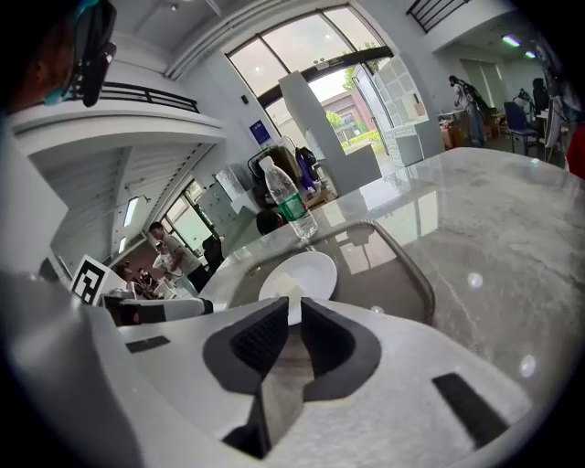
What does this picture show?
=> A wide-angle view past a gripper's dark jaws shows a grey tray with a white plate on a shiny table, with a clear bottle nearby, in a bright indoor room.
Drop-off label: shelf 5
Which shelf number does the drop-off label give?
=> The label gives shelf 5.
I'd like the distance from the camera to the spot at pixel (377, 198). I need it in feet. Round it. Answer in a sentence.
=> That's 1 ft.
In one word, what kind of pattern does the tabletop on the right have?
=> Marbled
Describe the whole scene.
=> A gripper with dark jaws points toward a white plate on a grey tray, and a clear bottle with a green label stands close by on a glossy table. Behind them is a large white room with tall windows and an open doorway to the outside. A few people and some chairs can be seen further back.
